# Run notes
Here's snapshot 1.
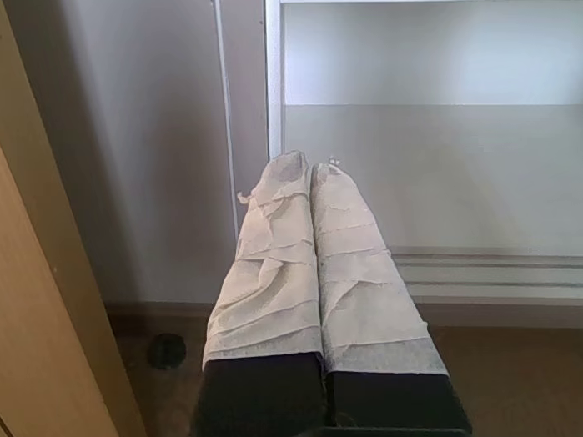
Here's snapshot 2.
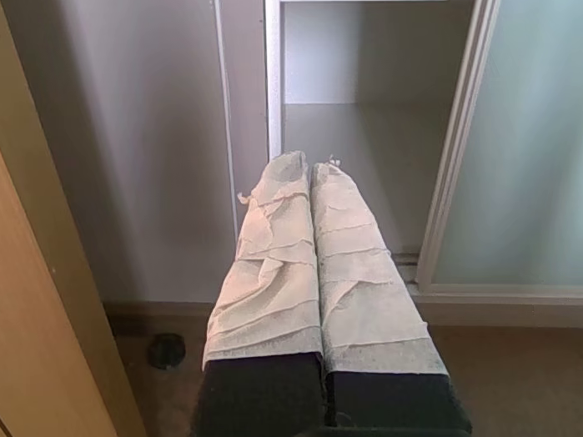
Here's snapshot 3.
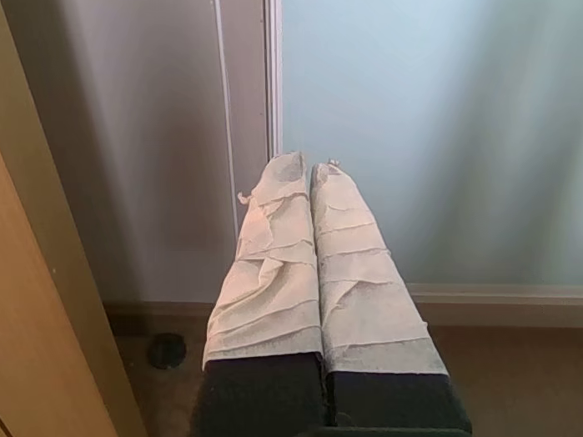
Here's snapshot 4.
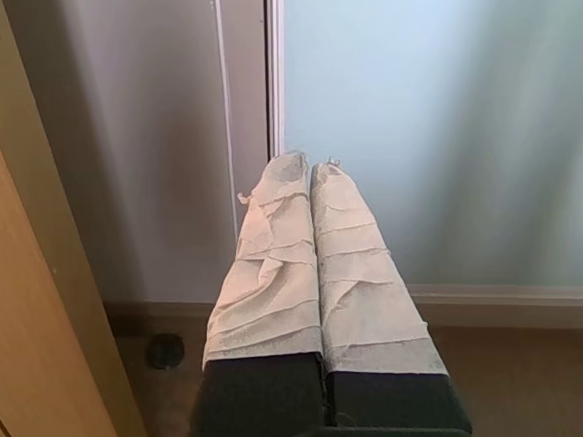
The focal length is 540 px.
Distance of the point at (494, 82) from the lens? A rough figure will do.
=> Roughly 0.64 m.
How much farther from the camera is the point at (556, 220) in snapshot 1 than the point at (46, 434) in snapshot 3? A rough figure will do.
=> 0.41 m.
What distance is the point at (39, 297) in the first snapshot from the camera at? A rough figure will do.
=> Roughly 0.41 m.
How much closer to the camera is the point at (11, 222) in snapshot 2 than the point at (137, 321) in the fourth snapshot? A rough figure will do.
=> 0.57 m.
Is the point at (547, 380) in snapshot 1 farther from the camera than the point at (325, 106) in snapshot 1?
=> No.
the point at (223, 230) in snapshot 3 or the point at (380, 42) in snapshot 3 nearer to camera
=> The point at (380, 42) in snapshot 3.
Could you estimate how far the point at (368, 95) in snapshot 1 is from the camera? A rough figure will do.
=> Roughly 1.30 m.
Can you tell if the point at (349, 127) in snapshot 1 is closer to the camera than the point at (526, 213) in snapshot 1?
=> No.
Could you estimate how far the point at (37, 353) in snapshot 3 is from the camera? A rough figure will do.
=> Roughly 0.47 m.
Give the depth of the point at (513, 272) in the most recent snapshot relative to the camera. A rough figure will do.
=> Roughly 0.88 m.
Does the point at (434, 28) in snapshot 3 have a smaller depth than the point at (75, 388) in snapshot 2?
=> No.
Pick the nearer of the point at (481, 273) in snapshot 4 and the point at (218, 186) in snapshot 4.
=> The point at (218, 186) in snapshot 4.
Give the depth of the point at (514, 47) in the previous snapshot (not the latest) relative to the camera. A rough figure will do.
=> Roughly 0.61 m.
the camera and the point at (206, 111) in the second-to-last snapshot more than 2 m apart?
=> No.
